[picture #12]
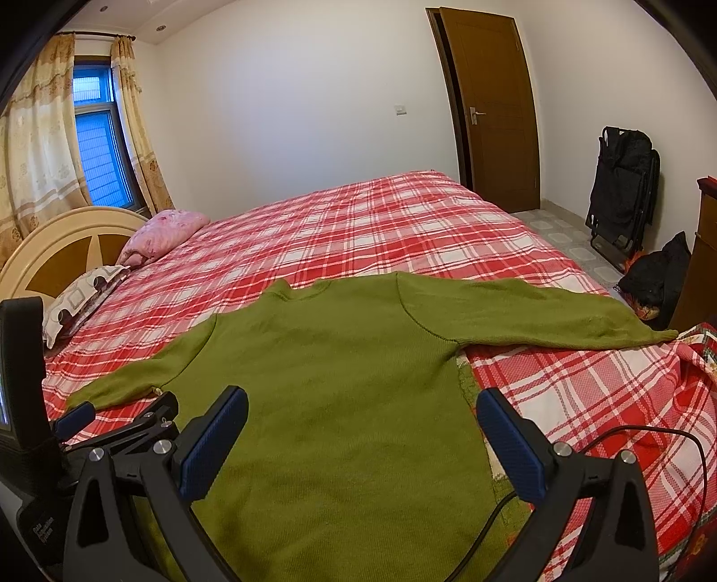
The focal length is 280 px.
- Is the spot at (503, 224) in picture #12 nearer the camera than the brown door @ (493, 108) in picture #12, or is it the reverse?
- the spot at (503, 224) in picture #12
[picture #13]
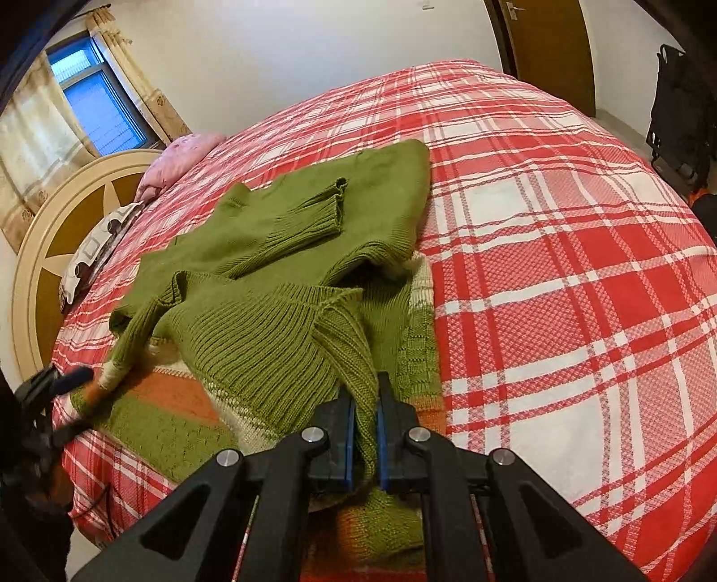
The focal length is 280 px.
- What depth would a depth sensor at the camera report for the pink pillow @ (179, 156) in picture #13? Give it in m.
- about 1.089 metres
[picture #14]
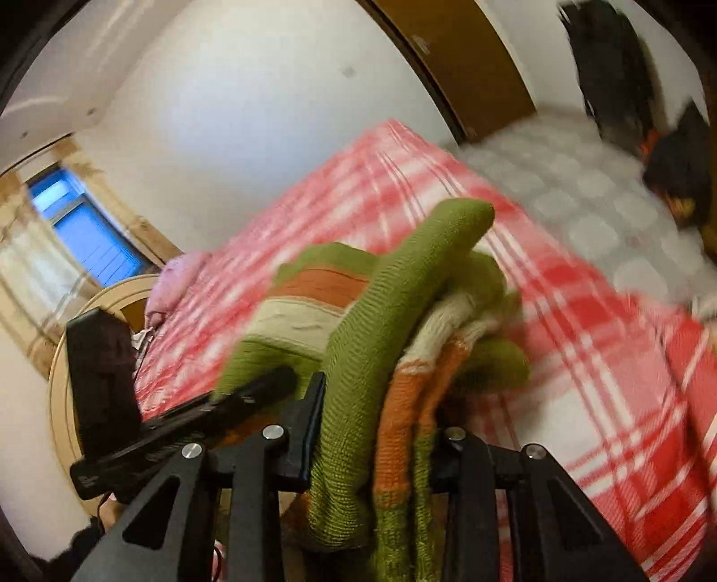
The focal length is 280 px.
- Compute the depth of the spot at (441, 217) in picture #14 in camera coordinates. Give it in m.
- about 0.103 metres
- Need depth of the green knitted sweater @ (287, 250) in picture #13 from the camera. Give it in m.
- about 0.209 metres
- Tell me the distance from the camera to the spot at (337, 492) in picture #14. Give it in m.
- about 0.069 metres
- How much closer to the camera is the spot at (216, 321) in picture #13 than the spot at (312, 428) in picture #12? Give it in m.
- 0.114 metres
